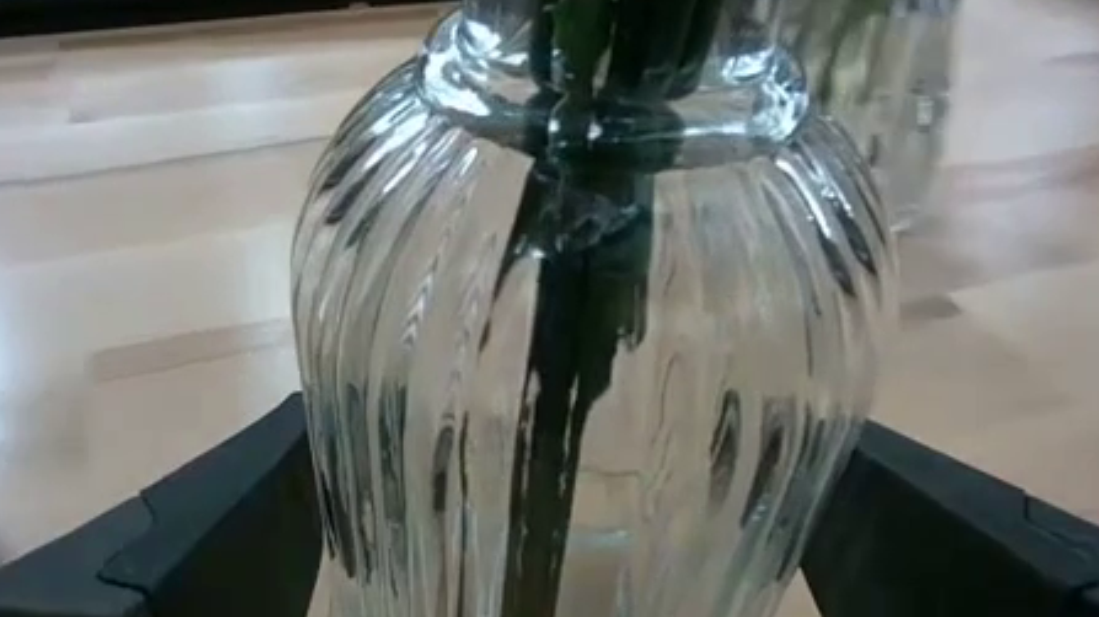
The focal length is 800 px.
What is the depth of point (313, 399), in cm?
8.5
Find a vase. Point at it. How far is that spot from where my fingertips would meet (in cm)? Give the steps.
Where the fingertips would meet: pixel (558, 430), depth ≈ 11.0 cm
Vase: pixel (593, 261), depth ≈ 6.8 cm
Forward = object depth - fingertip depth = 6.8 - 11.0 = -4.2 cm
Right of the fingertips ≈ -0.1 cm
Down from the fingertips ≈ -2.2 cm
Total distance = √(forward² + right² + down²) = √((-4.2)² + (-0.1)² + (-2.2)²) = 4.7 cm
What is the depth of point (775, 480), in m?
0.08
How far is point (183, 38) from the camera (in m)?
0.32
